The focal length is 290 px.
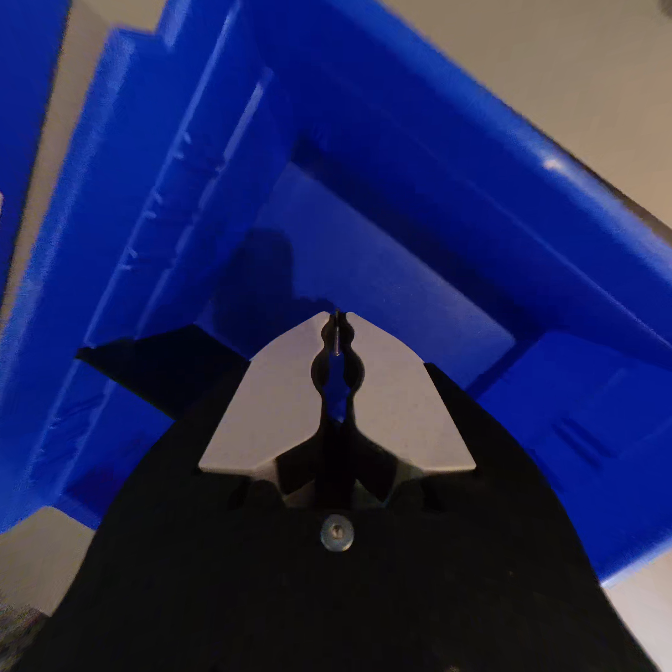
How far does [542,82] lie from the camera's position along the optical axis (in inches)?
5.60

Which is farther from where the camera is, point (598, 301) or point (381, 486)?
point (598, 301)

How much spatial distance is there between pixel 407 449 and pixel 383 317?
12.1cm

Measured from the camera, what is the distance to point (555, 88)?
14.2 centimetres

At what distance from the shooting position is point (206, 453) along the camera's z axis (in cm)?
6.7

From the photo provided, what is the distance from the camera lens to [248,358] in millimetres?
198

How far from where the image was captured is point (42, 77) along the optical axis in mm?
158

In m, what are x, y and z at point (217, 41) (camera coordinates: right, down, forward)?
(-0.035, -0.088, 0.086)

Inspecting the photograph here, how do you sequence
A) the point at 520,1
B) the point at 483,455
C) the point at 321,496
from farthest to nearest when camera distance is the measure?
the point at 520,1 > the point at 321,496 > the point at 483,455

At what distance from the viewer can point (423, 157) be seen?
0.317 ft

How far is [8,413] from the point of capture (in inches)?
4.39

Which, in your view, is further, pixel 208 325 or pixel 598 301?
pixel 208 325

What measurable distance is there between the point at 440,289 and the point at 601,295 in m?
0.081

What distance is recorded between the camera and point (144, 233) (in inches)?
4.29

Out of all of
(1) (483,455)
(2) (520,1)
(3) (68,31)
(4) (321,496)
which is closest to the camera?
(1) (483,455)

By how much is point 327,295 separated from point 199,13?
4.91 inches

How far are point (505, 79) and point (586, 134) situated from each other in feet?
0.164

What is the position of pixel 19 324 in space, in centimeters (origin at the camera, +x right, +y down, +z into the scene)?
(-10.3, -0.4, 9.3)

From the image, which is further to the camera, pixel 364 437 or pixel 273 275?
pixel 273 275

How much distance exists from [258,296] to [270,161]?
0.076 m

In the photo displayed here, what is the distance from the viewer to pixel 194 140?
0.101 m

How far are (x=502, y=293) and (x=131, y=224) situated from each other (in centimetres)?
18.6

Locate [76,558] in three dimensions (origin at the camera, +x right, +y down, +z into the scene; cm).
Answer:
(-25.3, 21.7, 28.1)
